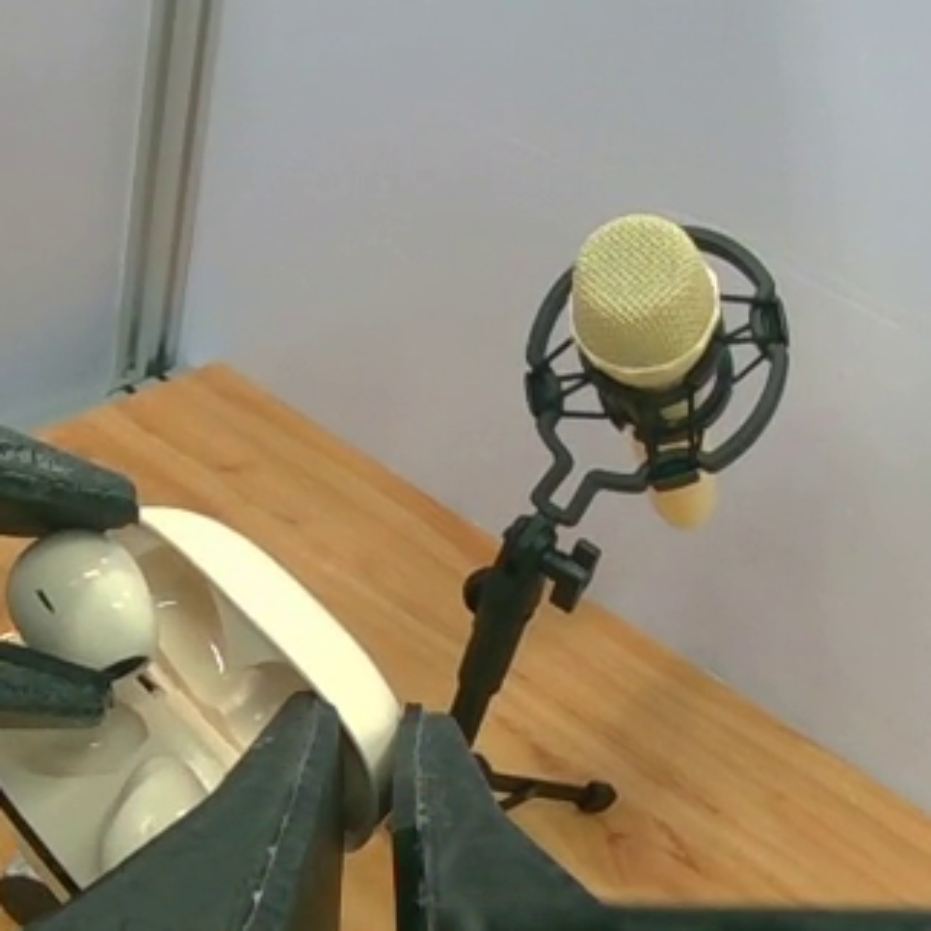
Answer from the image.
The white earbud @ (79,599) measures 1.5 centimeters across.
